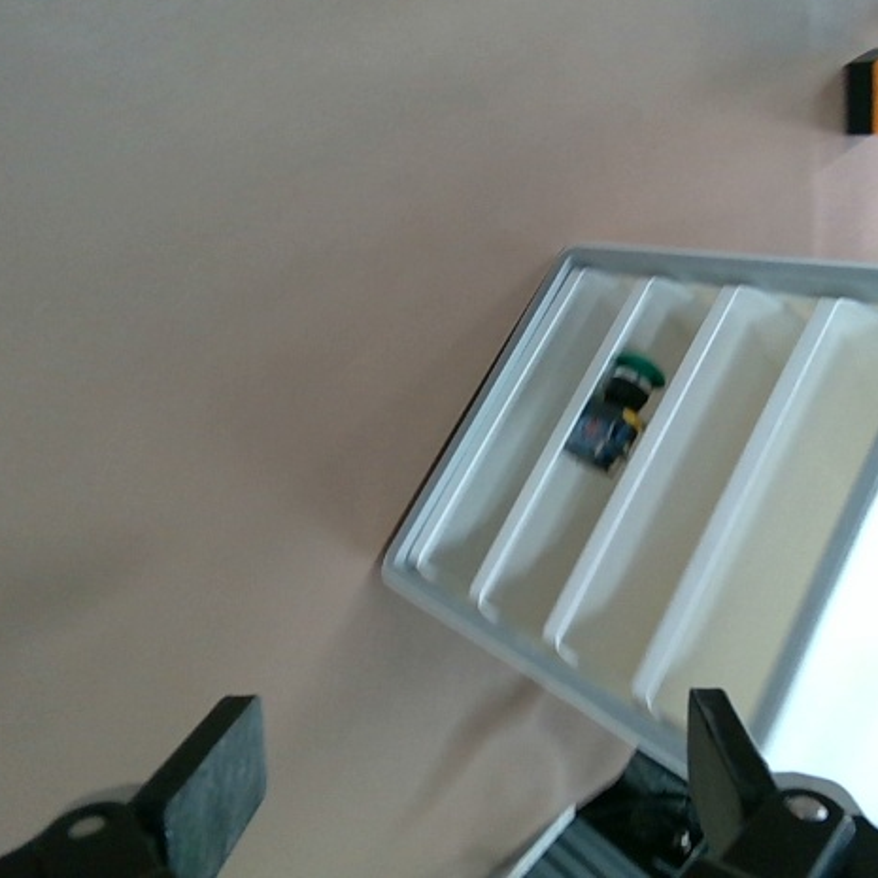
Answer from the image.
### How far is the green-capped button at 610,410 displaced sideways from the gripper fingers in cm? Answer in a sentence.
The horizontal offset in the image from the tool tip to the green-capped button at 610,410 is 7 cm right.

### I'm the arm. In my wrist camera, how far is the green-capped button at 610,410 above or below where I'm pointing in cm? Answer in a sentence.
On the wrist cam picture, the green-capped button at 610,410 is away from where the fingers aim, vertically, by 5 cm up.

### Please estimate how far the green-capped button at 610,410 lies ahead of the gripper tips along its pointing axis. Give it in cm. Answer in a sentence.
The axial distance from the jaws to the green-capped button at 610,410 is 32 cm.

